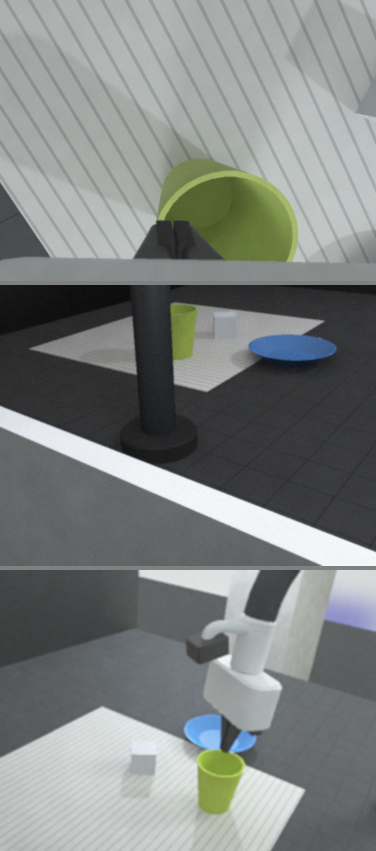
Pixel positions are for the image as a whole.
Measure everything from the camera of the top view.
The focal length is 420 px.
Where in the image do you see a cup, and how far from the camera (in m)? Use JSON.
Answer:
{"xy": [230, 211], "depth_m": 0.297}

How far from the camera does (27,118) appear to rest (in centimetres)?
27.3

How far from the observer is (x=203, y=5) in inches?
10.98

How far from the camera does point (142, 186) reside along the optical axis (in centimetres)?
29.3

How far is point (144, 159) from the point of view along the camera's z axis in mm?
290

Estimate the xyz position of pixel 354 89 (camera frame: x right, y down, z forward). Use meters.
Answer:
(0.112, -0.034, 0.304)

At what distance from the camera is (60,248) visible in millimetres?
292

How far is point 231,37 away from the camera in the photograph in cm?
28.5

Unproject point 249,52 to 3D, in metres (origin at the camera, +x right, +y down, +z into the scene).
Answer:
(0.040, -0.058, 0.288)

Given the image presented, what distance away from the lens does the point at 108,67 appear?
0.276 m

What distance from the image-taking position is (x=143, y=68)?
0.280 m

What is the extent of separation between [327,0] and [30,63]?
197mm
